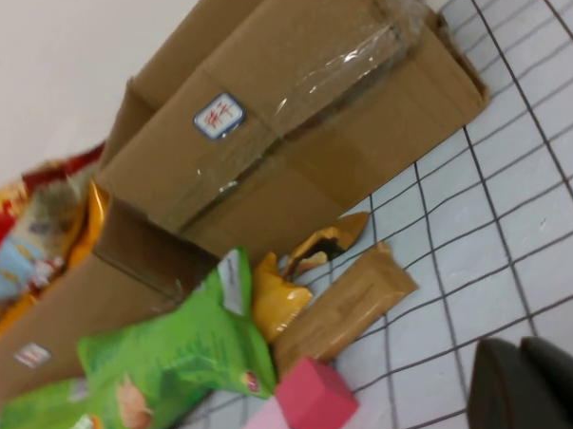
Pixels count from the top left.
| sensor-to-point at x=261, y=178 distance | 48.0 centimeters. |
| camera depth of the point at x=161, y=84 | 58.8 centimeters. |
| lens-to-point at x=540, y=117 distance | 42.3 centimeters. |
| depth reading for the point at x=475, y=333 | 35.7 centimeters. |
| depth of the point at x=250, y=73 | 41.2 centimeters. |
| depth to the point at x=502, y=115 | 45.2 centimeters. |
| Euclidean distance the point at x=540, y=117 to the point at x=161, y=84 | 35.7 centimeters. |
